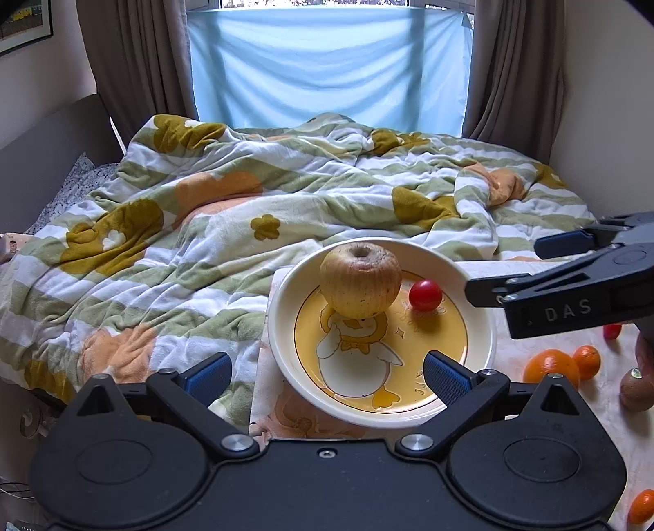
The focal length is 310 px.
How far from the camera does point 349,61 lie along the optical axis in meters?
1.077

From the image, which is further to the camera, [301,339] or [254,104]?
[254,104]

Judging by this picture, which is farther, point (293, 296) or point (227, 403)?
point (227, 403)

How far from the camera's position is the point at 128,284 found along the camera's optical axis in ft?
1.896

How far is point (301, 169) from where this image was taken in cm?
79.5

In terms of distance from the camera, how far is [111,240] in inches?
25.03

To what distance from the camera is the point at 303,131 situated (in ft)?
3.362

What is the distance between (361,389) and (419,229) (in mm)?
503

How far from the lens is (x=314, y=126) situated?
1.051 meters

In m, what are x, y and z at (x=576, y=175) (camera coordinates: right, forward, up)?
(1.054, 0.898, 0.467)

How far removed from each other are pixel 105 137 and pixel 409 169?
1.301m

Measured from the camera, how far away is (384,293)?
24.1cm

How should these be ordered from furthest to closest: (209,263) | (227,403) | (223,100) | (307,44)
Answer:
(223,100)
(307,44)
(209,263)
(227,403)

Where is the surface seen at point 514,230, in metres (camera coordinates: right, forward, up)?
(0.499, 0.692, 0.147)

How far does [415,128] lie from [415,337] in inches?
54.03

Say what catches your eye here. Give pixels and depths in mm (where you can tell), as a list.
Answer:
- wrinkled yellow-brown apple (360, 280): 236 mm
- red cherry tomato (425, 294): 268 mm
- white plate (282, 315): 259 mm
- flowered quilt (245, 213): 648 mm
- kiwi (636, 390)

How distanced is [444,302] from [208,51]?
57.09 inches

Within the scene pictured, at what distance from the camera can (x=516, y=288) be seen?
0.426 ft
